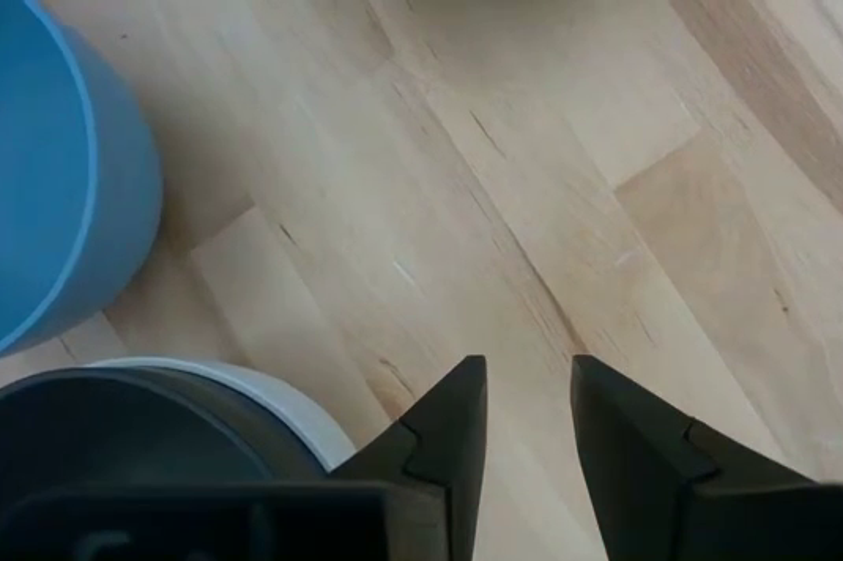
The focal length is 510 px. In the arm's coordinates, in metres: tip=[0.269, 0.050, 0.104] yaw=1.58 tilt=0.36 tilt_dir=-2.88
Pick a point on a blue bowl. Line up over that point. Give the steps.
Blue bowl: pixel (73, 159)
Where the gripper would land: (536, 326)
Gap right in the picture ~ -0.215 m
Gap up in the picture ~ 0.076 m
Picture right, in the arm's axes = (cos(yaw), sin(yaw)) = (cos(1.58), sin(1.58)) = (-0.009, 1.000)
Picture up, in the arm's axes = (-sin(yaw), cos(yaw)) = (-1.000, -0.009)
Move = gap right * picture right + gap up * picture up = -0.215 * (-0.009, 1.000) + 0.076 * (-1.000, -0.009) = (-0.074, -0.216) m
Target = tip + move = (0.269, 0.050) + (-0.074, -0.216) = (0.195, -0.166) m
Length of the move = sqrt((-0.074)**2 + (-0.216)**2) = 0.228 m
Lined up before the move (within 0.02 m)? 0.228 >= 0.02, so no
